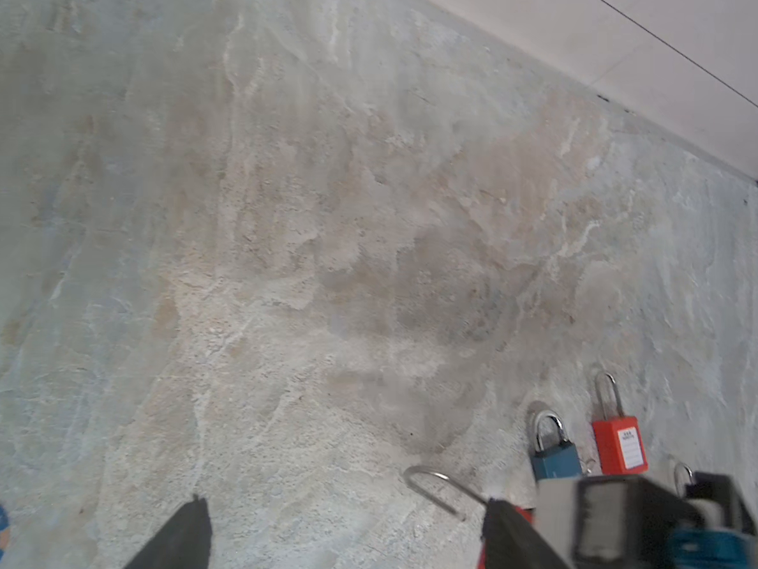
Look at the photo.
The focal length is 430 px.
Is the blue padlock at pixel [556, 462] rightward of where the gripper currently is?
yes

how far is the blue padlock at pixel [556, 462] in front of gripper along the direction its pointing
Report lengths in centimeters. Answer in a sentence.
Looking down the gripper's axis, the fingertips are behind the blue padlock at pixel [556, 462] by 18.8 cm.

